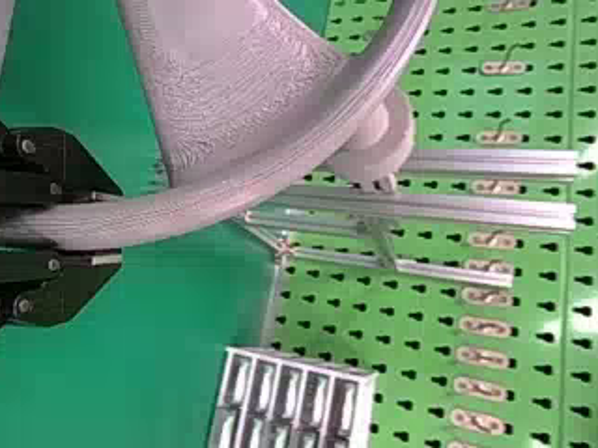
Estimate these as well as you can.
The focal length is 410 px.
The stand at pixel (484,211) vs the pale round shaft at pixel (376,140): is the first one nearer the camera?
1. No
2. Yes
1.
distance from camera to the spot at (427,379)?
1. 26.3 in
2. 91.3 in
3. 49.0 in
1.
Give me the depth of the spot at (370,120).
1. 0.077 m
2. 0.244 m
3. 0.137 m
2.
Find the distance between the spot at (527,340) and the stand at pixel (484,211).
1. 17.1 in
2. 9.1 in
1.
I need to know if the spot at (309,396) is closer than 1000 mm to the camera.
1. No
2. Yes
2.
